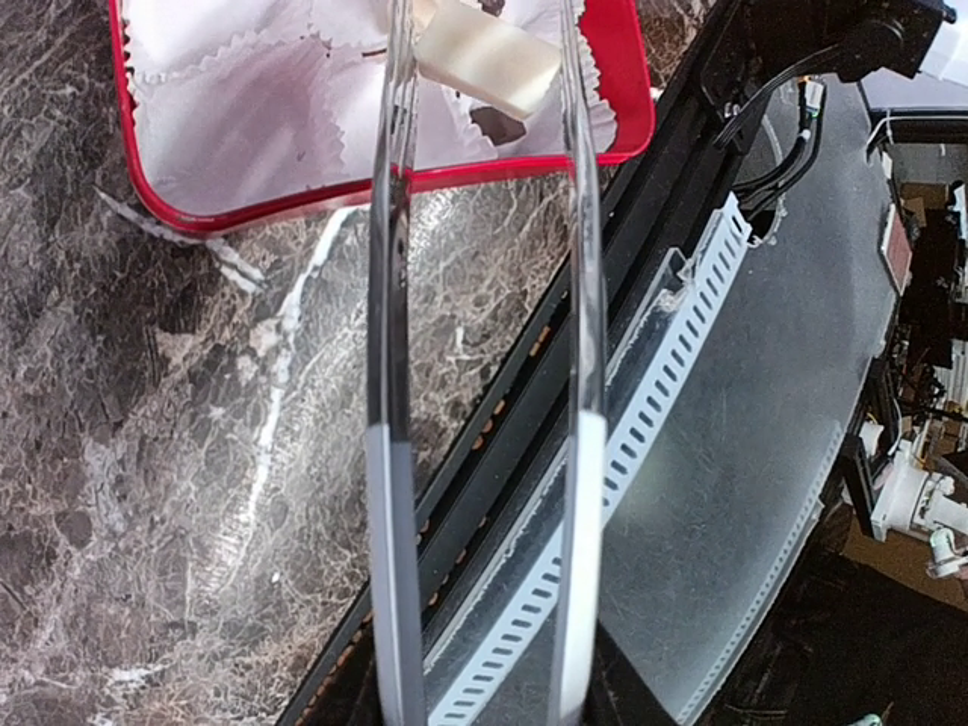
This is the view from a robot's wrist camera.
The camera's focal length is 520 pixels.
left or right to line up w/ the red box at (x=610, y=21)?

right

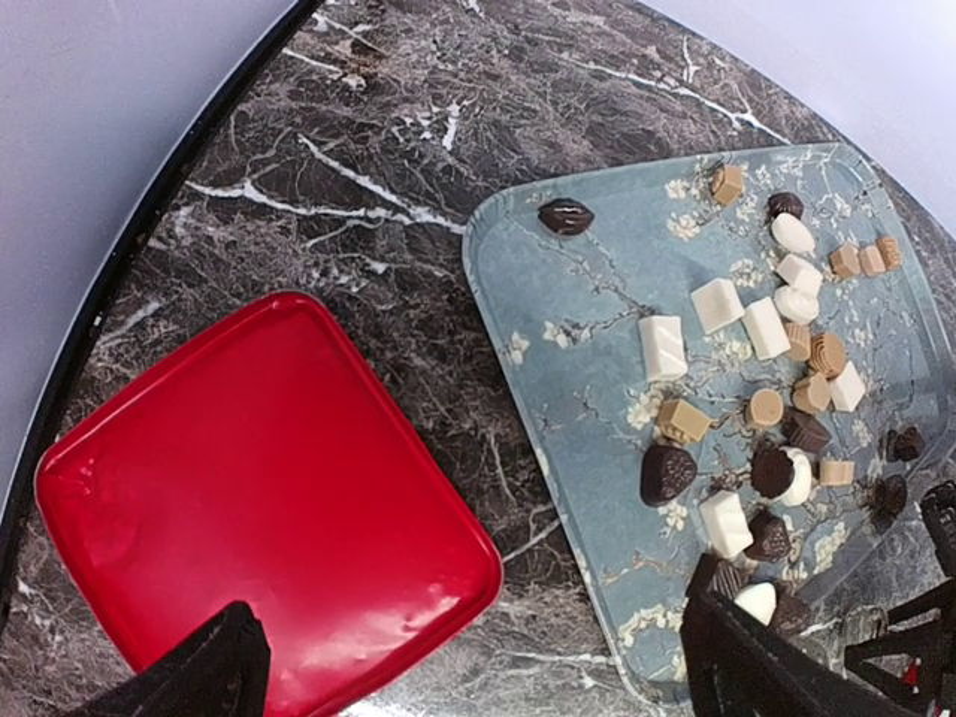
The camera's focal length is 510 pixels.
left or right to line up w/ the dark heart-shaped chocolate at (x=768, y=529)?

right

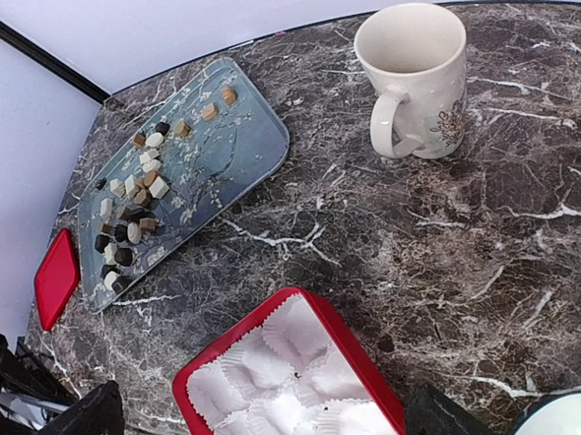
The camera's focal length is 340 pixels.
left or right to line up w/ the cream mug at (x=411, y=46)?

right

